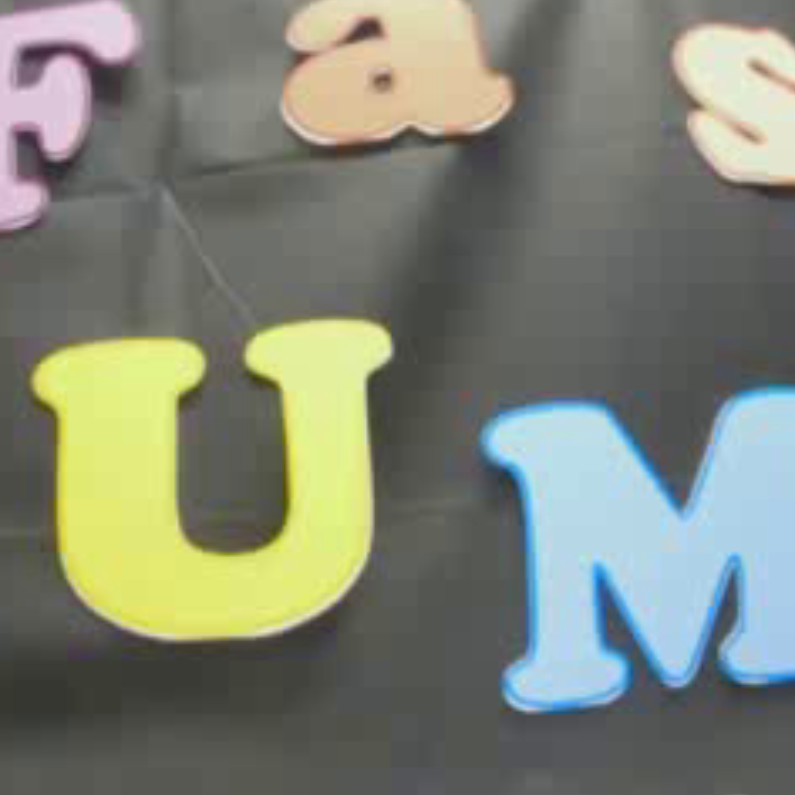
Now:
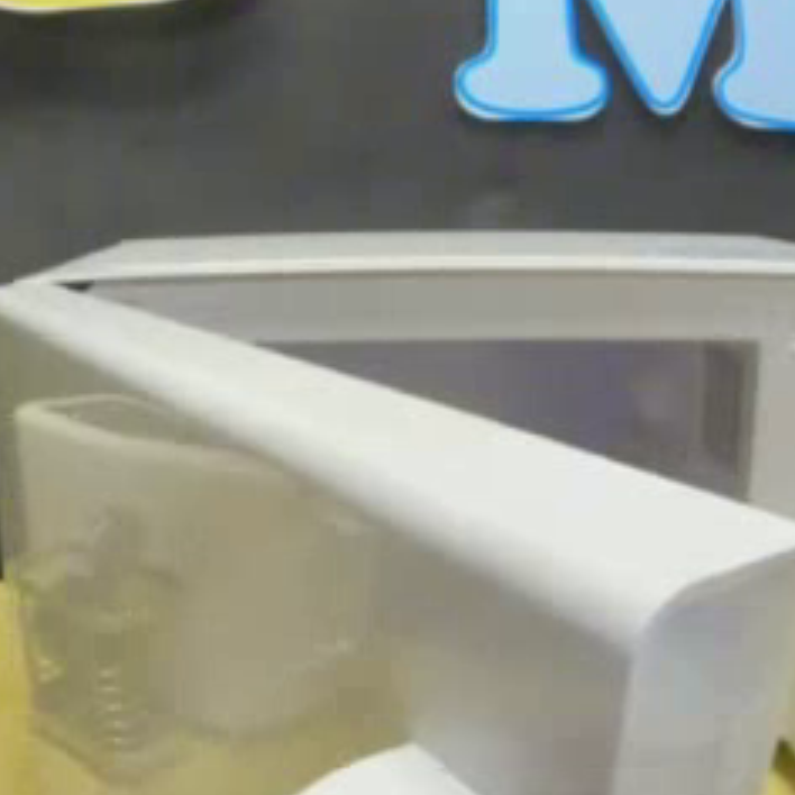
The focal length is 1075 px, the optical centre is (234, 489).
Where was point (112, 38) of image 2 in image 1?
[233, 654]
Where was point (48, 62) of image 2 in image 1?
[183, 668]
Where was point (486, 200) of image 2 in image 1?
[530, 780]
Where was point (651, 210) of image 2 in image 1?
[664, 775]
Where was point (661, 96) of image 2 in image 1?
[675, 672]
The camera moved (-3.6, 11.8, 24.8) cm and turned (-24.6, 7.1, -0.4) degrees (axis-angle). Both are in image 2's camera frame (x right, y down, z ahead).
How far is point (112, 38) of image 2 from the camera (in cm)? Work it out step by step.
Same point in image 1: (233, 654)
Lens distortion: too large to triangulate
Depth by eye: about 71.9 cm
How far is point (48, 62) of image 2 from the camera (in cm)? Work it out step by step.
Same point in image 1: (183, 668)
Lens distortion: too large to triangulate
Depth by eye: about 71.8 cm
